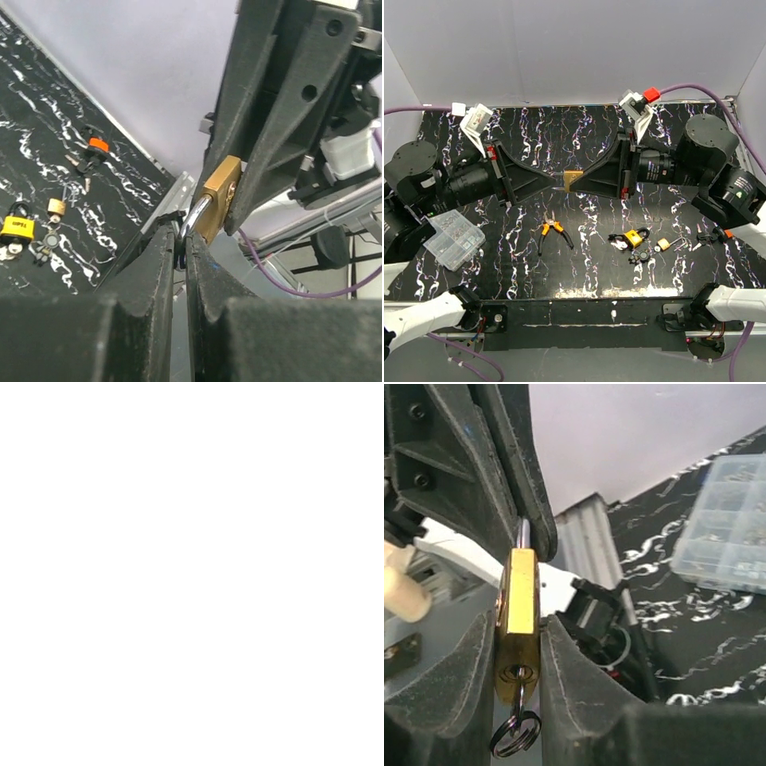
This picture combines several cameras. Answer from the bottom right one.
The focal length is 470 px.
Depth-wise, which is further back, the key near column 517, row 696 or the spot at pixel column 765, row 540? The spot at pixel column 765, row 540
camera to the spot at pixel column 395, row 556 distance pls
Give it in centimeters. 97.8 cm
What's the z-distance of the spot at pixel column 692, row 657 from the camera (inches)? 24.4 in
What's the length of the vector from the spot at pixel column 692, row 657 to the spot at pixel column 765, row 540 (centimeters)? 17.4 cm
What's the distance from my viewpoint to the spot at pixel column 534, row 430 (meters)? 0.759 m
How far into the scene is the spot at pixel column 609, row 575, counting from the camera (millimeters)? 763 mm
